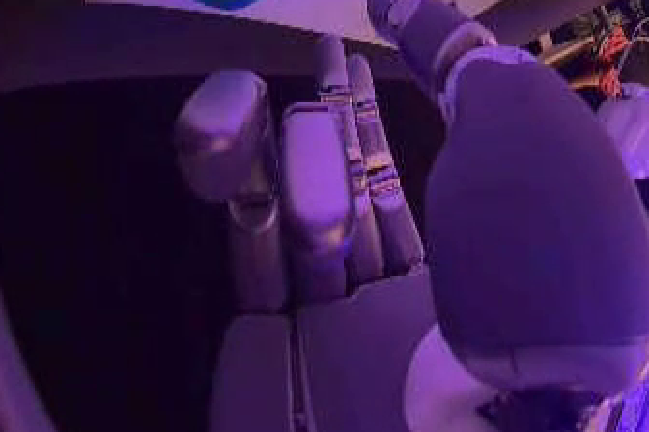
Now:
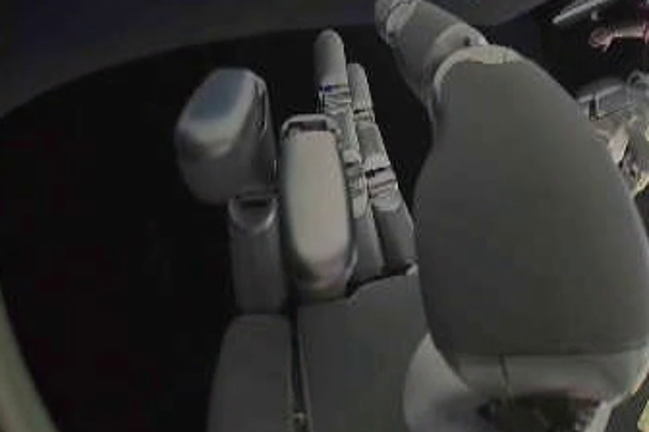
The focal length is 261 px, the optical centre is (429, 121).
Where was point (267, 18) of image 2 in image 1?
[245, 61]
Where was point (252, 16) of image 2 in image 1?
[233, 58]
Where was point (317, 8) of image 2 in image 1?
[286, 58]
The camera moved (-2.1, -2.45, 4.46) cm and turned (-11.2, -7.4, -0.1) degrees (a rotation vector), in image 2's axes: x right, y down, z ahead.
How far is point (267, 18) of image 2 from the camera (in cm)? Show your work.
In image 1: (245, 61)
Lens distortion: too large to triangulate
Estimated depth ≈ 19.8 cm
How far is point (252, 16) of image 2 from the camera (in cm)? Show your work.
In image 1: (233, 58)
Lens distortion: too large to triangulate
Estimated depth ≈ 18.0 cm
